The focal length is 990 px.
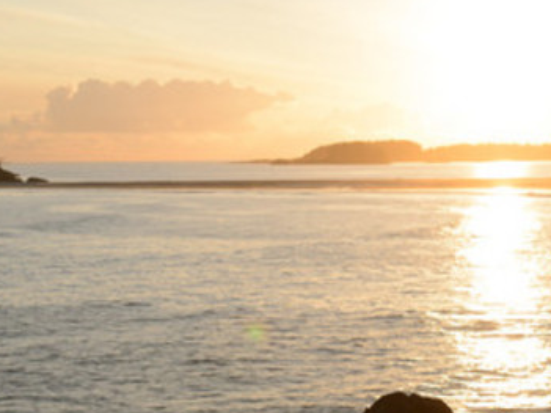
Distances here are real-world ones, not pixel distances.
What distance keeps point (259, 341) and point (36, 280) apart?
59.0ft

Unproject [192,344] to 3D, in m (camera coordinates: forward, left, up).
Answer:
(26.32, 2.14, -3.60)

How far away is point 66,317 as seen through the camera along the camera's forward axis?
31402 mm

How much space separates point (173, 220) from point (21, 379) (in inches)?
2312

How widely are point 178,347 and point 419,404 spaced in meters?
16.3

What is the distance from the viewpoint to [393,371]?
22.2 meters

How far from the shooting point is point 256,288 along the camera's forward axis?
124 ft

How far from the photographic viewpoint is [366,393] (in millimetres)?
20107

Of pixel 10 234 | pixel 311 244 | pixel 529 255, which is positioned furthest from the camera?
pixel 10 234

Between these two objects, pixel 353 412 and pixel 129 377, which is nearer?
pixel 353 412

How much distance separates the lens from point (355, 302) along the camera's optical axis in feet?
109

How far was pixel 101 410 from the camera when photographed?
19586 millimetres

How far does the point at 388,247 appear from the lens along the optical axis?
53.7 meters

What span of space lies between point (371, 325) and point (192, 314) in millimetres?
6157

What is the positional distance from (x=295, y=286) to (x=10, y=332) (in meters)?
12.1

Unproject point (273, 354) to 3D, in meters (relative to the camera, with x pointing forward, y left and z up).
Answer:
(24.56, 0.02, -3.62)

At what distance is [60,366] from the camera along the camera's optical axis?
23859 mm

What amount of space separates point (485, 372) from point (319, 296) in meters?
13.5

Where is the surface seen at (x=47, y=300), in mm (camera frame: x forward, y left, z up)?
(35611, 7841, -3269)

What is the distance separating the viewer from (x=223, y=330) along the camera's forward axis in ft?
92.6

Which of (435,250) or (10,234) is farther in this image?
(10,234)

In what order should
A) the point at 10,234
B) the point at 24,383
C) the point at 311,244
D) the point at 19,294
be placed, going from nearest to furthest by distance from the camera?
the point at 24,383 < the point at 19,294 < the point at 311,244 < the point at 10,234

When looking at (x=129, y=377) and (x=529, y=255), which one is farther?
(x=529, y=255)
